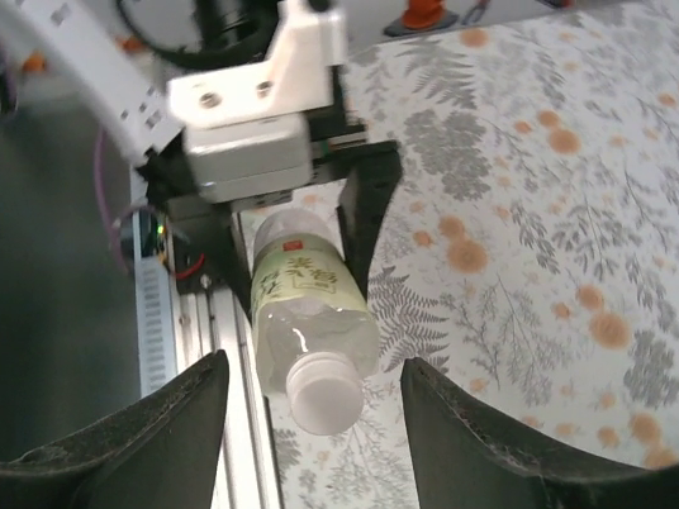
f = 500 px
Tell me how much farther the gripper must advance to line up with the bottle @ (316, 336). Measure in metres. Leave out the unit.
0.050
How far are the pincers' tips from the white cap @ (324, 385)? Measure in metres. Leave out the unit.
0.044
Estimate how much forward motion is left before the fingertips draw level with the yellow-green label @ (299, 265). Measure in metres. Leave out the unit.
0.100
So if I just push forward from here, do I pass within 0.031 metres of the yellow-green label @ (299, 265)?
no
